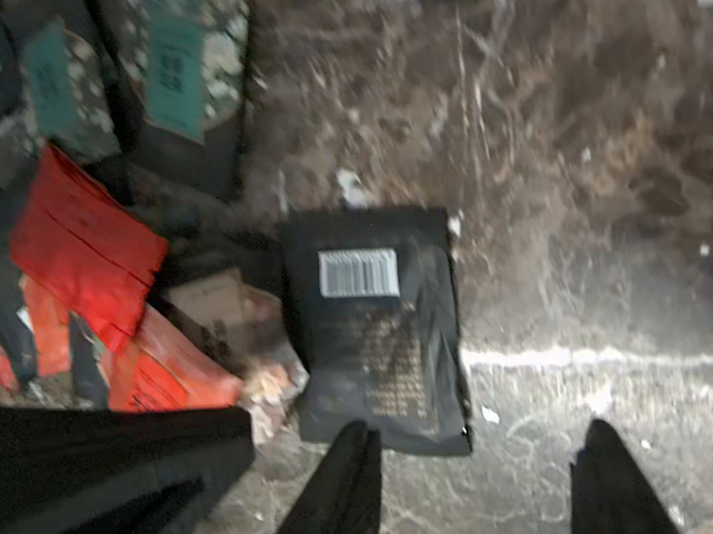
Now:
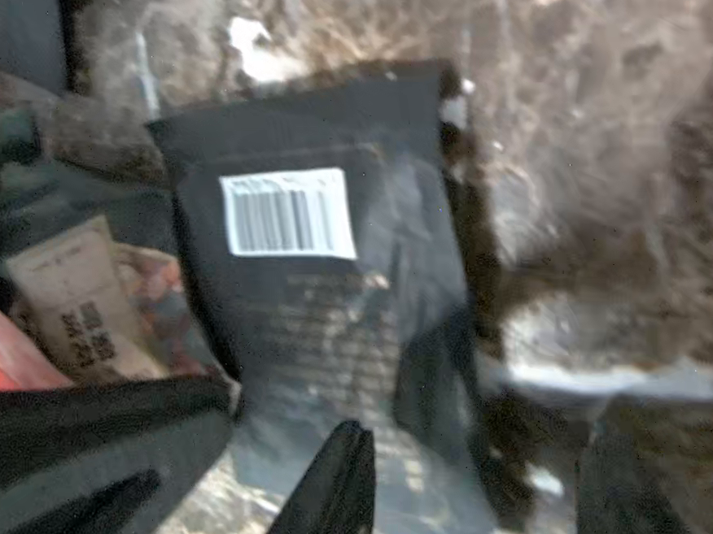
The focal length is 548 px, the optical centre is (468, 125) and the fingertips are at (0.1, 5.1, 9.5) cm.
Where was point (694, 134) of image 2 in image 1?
[558, 242]
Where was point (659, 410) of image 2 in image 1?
[545, 371]
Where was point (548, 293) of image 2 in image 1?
[494, 315]
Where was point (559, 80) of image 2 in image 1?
[502, 215]
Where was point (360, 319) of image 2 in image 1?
[398, 326]
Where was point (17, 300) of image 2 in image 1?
[173, 314]
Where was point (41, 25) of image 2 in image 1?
[220, 161]
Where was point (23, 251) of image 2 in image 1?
[180, 285]
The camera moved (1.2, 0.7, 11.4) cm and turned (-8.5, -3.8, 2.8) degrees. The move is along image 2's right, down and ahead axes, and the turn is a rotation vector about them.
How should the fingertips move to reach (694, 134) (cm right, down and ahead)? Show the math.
Match in image 1: (558, 242)
Lens distortion: small
With the camera's turn undone = (558, 242) rotated by (8.5, 3.8, -2.8) degrees = (597, 155)
Disparity in x = 597 - 694 = -97 px
Pixels from centre = 597 - 468 = 129 px
Depth = (focal length × move right - pixels from centre × move ahead) / disparity = (548 × 1.2 - 129 × 11.4) / (-97) = (657.6 - 1470.6) / (-97) = -813 / (-97) = 8.4 cm
Right of the camera = (x - centre x) × depth / focal length = (694 - 468) × 8.4 / 548 = 3.5 cm
Down from the camera = (y - centre y) × depth / focal length = (134 - 125) × 8.4 / 548 = 0.1 cm
Offset = (right, down, depth) - fingertips = (3.5, 0.1, 8.4) - (0.1, 5.1, 9.5) = (3.4, -5.0, -1.1) cm
Is that point where the fingertips would close? no
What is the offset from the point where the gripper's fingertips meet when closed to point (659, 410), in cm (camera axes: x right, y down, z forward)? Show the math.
Match in image 1: (545, 371)
Lens distortion: small, but non-square pixels can throw off triangulation
Depth by eye ≈ 9.1 cm
Right of the camera ≈ 3.2 cm
Down from the camera ≈ 4.4 cm
Offset = (right, down, depth) - fingertips = (3.2, 4.4, 9.1) - (0.1, 5.1, 9.5) = (3.1, -0.7, -0.4) cm
Is that point where the fingertips would close? maybe
